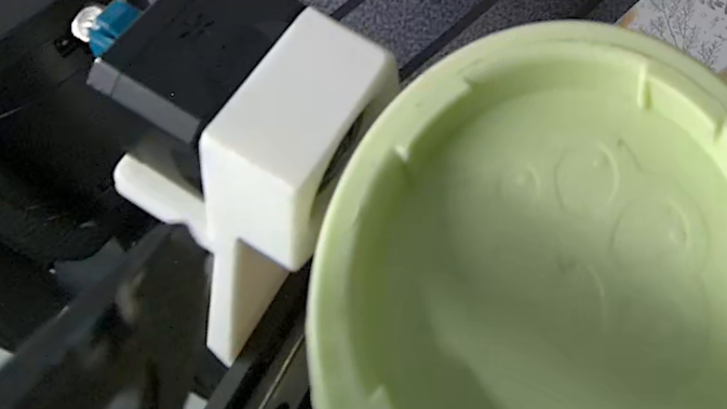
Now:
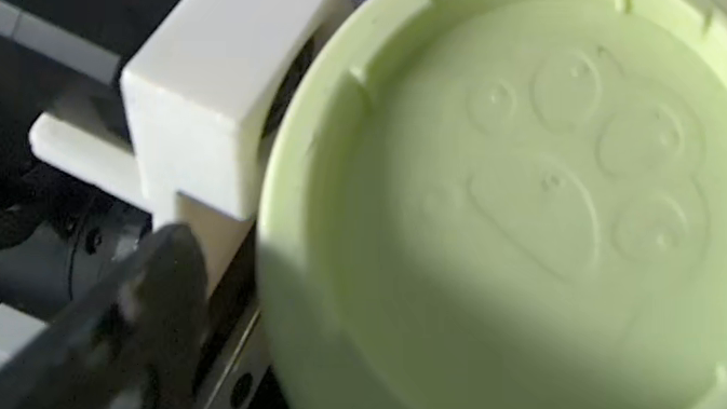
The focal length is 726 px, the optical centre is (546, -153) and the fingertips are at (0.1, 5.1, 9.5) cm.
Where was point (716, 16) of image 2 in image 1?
out of view
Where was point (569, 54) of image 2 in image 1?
[591, 145]
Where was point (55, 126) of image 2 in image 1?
[136, 168]
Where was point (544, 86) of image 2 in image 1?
[567, 174]
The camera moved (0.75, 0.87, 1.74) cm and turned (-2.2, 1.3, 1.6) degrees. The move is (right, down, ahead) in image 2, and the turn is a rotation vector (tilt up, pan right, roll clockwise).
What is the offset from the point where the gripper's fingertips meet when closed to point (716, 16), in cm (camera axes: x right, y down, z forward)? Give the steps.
Same point in image 1: out of view, so can't triangulate
Estimated depth ~ 10.3 cm
Right of the camera ~ 2.4 cm
Down from the camera ~ 2.2 cm
From the fingertips = (right, down, depth) - fingertips = (2.4, 2.2, 10.3) - (0.1, 5.1, 9.5) = (2.3, -2.9, 0.8) cm
Would closing now pinch that exact spot? no
